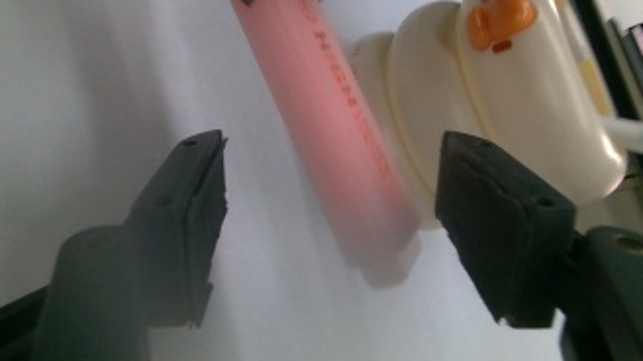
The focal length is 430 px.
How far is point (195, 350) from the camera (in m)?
0.120
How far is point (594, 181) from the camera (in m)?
0.150
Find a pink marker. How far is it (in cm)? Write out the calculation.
Position in the image: (312, 85)
Opposite edges: (293, 137), (366, 104)
Apparent size = √((366 − 293)² + (137 − 104)²) = 80 px
Real size ≈ 1.9 cm
Distance from the camera = focal length × real size / apparent size = 430 × 1.9 / 80 = 10.2 cm
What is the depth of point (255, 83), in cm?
17.4
